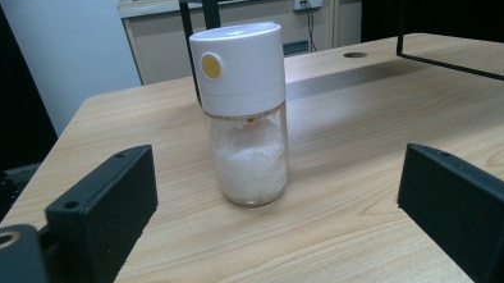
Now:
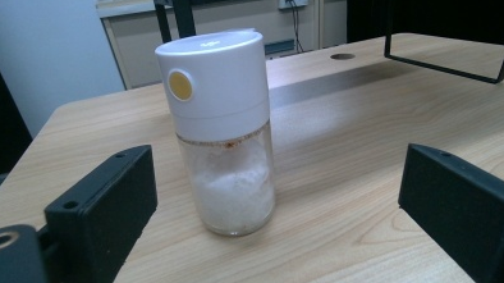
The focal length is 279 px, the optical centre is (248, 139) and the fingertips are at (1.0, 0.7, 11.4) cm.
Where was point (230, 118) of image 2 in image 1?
[252, 96]
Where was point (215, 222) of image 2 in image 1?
[235, 191]
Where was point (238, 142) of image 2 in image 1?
[258, 118]
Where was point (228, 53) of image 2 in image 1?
[252, 39]
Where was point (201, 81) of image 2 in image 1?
[229, 62]
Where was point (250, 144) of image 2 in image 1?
[267, 120]
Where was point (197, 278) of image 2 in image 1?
[218, 239]
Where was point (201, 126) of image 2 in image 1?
[227, 102]
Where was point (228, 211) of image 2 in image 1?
[247, 182]
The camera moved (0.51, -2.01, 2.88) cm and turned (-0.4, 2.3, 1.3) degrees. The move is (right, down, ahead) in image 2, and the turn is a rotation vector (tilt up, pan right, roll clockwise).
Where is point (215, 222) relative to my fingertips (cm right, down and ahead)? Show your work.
Match in image 1: (235, 191)
Lens distortion: small
Without the rotation = (235, 191) rotated by (0.4, -2.3, -1.3) degrees = (225, 190)
Parallax in y = 190 - 222 = -32 px
Pixels from centre = 190 - 139 = 51 px
Depth = (focal length · move down - pixels from centre · move ahead) / parallax = (279 · (-2.01) - 51 · 2.88) / (-32) = (-560.79 - 146.88) / (-32) = -707.67 / (-32) = 22.1 cm
Right of the camera = (x - centre x) · depth / focal length = (215 - 248) · 22.1 / 279 = -2.6 cm
Down from the camera = (y - centre y) · depth / focal length = (222 - 139) · 22.1 / 279 = 6.6 cm
From the fingertips = (right, down, depth) - fingertips = (-2.6, 6.6, 22.1) - (1.0, 0.7, 11.4) = (-3.6, 5.9, 10.7) cm
Between the fingers? no
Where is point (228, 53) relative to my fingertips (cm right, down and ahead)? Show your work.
Match in image 1: (252, 39)
Lens distortion: small
Without the rotation = (252, 39) rotated by (0.4, -2.3, -1.3) degrees = (238, 37)
Parallax in y = 37 - 53 = -16 px
Pixels from centre = 37 - 139 = -102 px
Depth = (focal length · move down - pixels from centre · move ahead) / parallax = (279 · (-2.01) - (-102) · 2.88) / (-16) = (-560.79 - (-293.76)) / (-16) = -267.03 / (-16) = 16.7 cm
Right of the camera = (x - centre x) · depth / focal length = (228 - 248) · 16.7 / 279 = -1.2 cm
Down from the camera = (y - centre y) · depth / focal length = (53 - 139) · 16.7 / 279 = -5.1 cm
From the fingertips = (right, down, depth) - fingertips = (-1.2, -5.1, 16.7) - (1.0, 0.7, 11.4) = (-2.2, -5.8, 5.3) cm
Between the fingers? no
